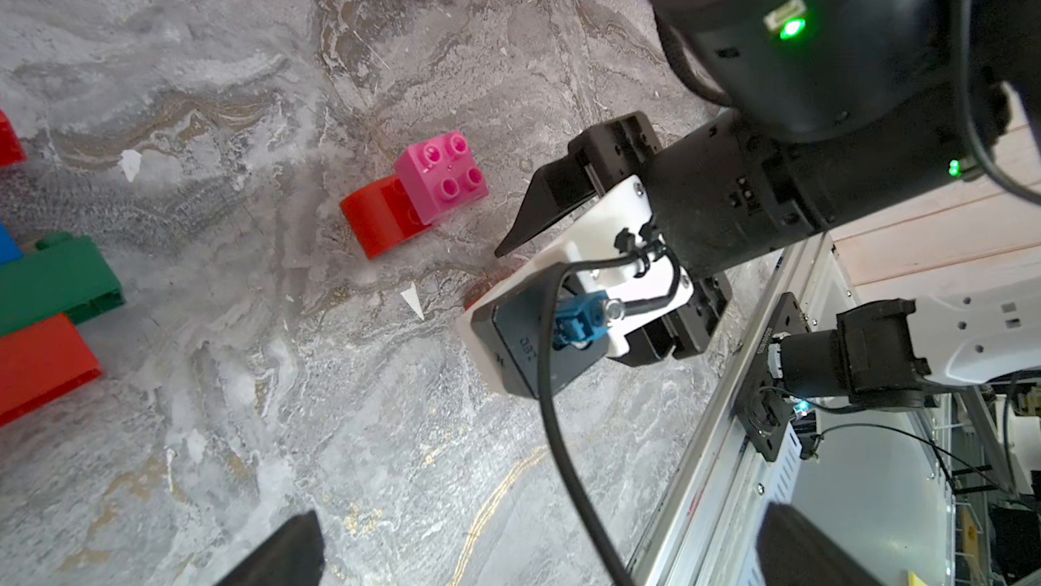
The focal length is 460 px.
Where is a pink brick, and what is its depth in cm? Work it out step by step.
Location: (437, 170)
Edges: (406, 192), (473, 157)
Span in the image = sqrt((473 - 406)^2 + (192 - 157)^2) = 76 px
Physical span ≈ 3.6 cm
Depth = focal length * physical span / span in the image = 460 * 3.6 / 76 = 21.8 cm
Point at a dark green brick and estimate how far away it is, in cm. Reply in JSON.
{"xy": [61, 278], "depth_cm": 14.6}
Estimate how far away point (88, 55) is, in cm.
18.8
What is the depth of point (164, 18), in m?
0.208
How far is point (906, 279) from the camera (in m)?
0.671
